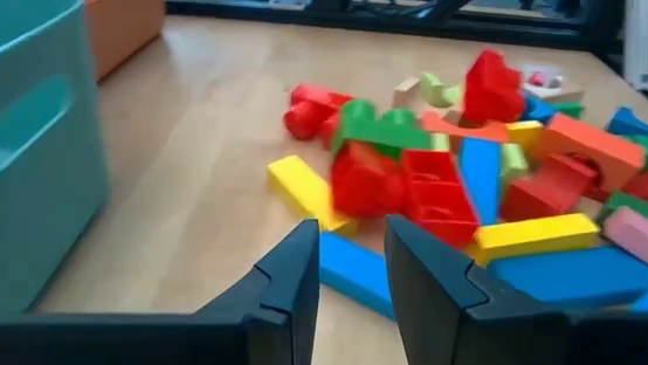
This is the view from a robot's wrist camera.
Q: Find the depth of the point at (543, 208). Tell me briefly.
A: Maybe 22.9 centimetres.
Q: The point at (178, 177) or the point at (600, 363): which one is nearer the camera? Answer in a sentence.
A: The point at (600, 363) sits closer.
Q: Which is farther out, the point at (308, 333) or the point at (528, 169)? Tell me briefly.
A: the point at (528, 169)
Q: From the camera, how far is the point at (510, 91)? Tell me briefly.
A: About 28.7 centimetres from the camera.
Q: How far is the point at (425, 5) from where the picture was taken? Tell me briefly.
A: Somewhere near 50.3 centimetres.
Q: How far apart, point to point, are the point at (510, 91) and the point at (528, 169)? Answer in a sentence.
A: It's about 6.1 centimetres.
